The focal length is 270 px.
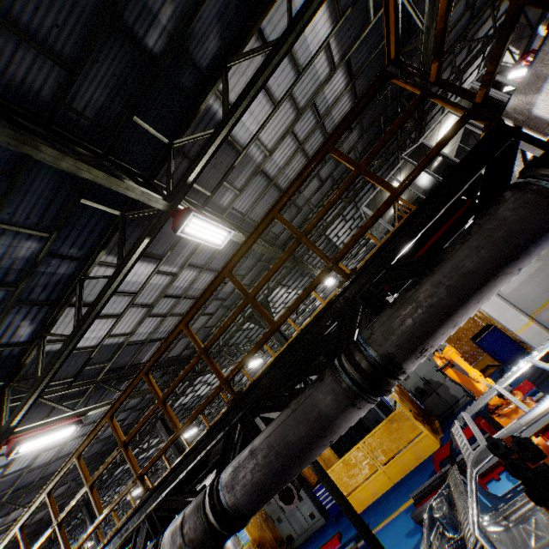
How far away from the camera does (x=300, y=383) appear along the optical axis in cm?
482

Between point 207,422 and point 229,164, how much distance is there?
7.38m

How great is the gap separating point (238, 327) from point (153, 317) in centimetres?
438

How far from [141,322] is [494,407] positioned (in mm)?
10129

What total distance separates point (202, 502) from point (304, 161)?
940 centimetres

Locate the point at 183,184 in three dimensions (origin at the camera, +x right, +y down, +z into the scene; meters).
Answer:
(-1.82, -1.81, 5.48)

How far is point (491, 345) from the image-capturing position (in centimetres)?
923

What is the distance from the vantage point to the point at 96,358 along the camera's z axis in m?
9.25

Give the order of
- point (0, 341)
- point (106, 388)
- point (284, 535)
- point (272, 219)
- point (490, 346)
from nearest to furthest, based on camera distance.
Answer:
point (272, 219) < point (0, 341) < point (490, 346) < point (106, 388) < point (284, 535)

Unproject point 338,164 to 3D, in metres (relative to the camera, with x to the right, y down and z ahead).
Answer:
(2.58, -4.45, 11.09)

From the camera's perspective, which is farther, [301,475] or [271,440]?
[301,475]

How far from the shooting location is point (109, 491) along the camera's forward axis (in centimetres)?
2188

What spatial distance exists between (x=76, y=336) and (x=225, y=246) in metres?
5.12

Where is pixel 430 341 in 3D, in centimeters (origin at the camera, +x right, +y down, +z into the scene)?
(121, 52, 213)

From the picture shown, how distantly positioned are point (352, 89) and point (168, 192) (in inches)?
272

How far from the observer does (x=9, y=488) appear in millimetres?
11242

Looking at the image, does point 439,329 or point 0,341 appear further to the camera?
point 0,341

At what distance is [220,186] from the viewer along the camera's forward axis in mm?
7727

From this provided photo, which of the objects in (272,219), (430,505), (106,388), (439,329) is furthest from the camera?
(106,388)

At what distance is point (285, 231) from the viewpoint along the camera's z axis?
12.1 m

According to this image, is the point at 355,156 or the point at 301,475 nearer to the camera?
the point at 301,475

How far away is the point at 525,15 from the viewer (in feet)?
41.3

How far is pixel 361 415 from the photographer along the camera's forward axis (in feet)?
7.70
